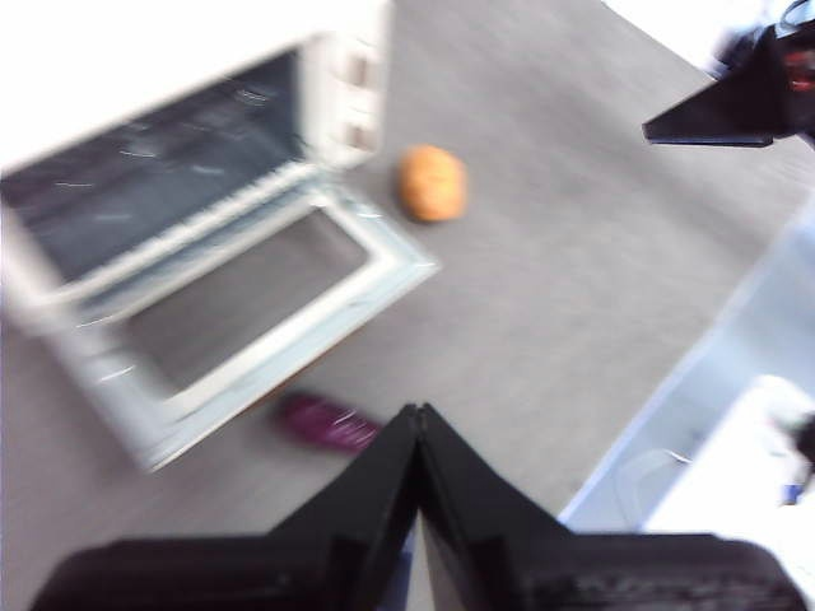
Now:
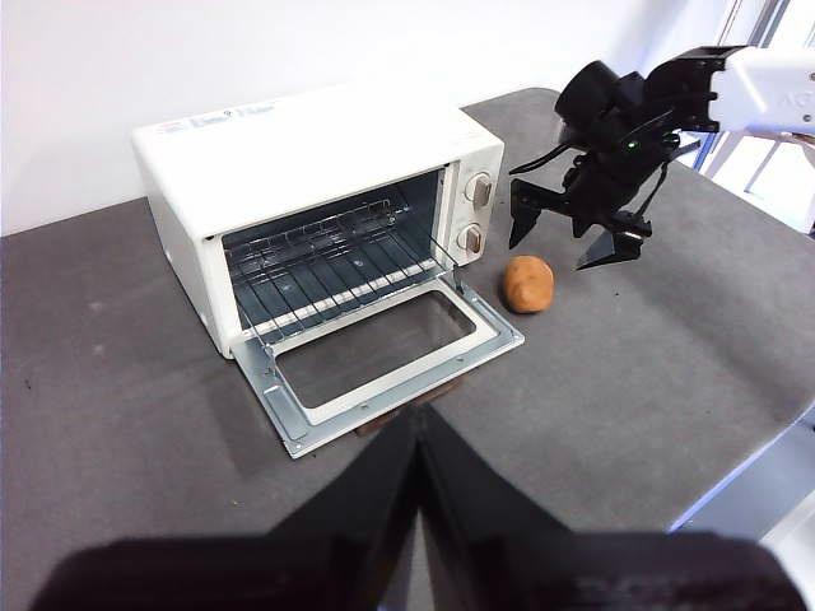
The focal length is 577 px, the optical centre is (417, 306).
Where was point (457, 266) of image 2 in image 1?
[338, 171]
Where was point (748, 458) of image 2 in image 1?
[679, 371]
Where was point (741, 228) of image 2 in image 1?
[666, 85]
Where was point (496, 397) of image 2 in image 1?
[405, 337]
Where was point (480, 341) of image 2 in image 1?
[379, 275]
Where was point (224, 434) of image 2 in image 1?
[61, 439]
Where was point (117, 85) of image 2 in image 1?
out of view
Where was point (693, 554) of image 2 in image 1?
on the gripper
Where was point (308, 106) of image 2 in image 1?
out of view
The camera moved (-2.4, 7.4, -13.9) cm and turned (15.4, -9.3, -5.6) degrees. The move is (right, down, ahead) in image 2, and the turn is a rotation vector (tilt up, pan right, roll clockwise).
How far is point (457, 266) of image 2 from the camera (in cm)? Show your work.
In image 1: (338, 171)
Lens distortion: small
Corrected for the turn = (338, 171) rotated by (-15.4, 9.3, 5.6) degrees = (439, 327)
Parallax in y = 327 - 266 = 61 px
Pixels from centre = 327 - 306 = 21 px
Depth = (focal length * move down - pixels from centre * move ahead) / parallax = (577 * 7.4 - 21 * (-13.9)) / 61 = (4269.8 - (-291.9)) / 61 = 4561.7 / 61 = 74.8 cm
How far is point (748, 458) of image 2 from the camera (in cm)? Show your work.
In image 1: (679, 371)
Lens distortion: small
Corrected for the turn = (679, 371) rotated by (-15.4, 9.3, 5.6) degrees = (813, 589)
Parallax in y = 589 - 458 = 131 px
Pixels from centre = 589 - 306 = 283 px
Depth = (focal length * move down - pixels from centre * move ahead) / parallax = (577 * 7.4 - 283 * (-13.9)) / 131 = (4269.8 - (-3933.7)) / 131 = 8203.5 / 131 = 62.6 cm
